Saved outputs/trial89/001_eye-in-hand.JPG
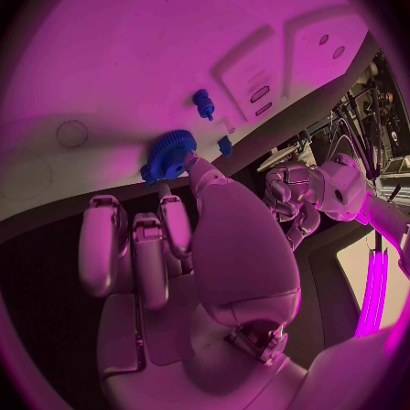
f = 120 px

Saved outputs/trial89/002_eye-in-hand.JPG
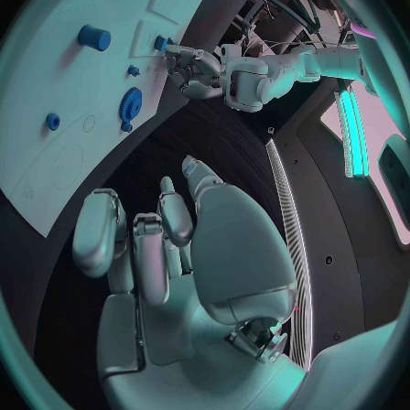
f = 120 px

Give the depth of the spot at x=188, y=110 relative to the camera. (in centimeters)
Roughly 130.7 centimeters.
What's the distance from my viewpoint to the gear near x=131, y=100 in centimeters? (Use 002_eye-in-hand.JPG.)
Roughly 17.4 centimeters.
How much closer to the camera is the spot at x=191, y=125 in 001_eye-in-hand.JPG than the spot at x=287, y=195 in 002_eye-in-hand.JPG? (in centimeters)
157.4 centimeters.
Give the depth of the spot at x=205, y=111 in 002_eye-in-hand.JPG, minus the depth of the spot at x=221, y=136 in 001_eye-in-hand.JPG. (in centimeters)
137.5 centimeters.
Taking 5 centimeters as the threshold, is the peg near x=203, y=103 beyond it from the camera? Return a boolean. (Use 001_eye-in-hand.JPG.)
True
